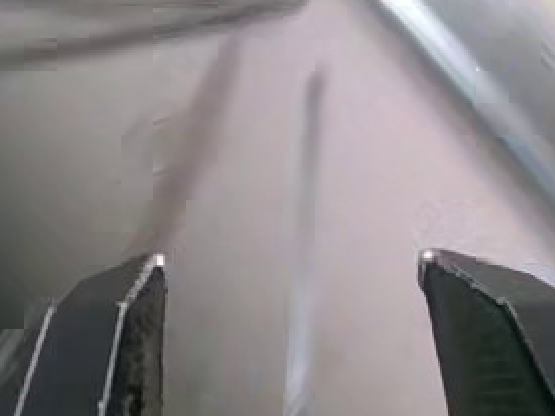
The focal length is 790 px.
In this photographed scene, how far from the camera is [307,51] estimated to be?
24.9 cm

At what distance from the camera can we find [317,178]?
21.6 centimetres

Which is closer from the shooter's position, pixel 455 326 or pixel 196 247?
pixel 455 326

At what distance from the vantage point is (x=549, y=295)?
0.255 ft

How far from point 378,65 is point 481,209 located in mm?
60

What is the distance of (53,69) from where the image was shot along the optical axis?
219mm

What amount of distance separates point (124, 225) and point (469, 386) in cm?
12.2

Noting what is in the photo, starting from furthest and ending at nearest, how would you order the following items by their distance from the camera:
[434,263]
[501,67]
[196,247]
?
[501,67]
[196,247]
[434,263]

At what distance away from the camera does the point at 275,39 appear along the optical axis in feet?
0.82

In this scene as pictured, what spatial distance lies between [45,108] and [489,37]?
0.433ft

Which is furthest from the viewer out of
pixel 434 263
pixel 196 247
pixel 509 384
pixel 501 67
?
pixel 501 67

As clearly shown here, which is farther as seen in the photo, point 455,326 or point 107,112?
point 107,112

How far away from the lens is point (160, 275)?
0.304 ft

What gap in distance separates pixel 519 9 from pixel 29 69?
0.15 meters

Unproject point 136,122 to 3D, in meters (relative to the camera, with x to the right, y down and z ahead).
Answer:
(-0.039, -0.023, 0.214)

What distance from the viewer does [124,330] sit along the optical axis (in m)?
0.07

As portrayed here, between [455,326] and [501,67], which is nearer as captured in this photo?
[455,326]

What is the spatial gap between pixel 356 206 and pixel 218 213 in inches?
1.49

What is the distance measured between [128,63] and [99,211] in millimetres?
56

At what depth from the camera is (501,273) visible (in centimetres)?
8.6

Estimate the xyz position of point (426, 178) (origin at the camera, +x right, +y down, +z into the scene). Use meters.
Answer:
(0.041, -0.008, 0.224)

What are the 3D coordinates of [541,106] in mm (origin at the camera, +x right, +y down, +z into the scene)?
(75, -29, 232)

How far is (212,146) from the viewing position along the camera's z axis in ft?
0.70
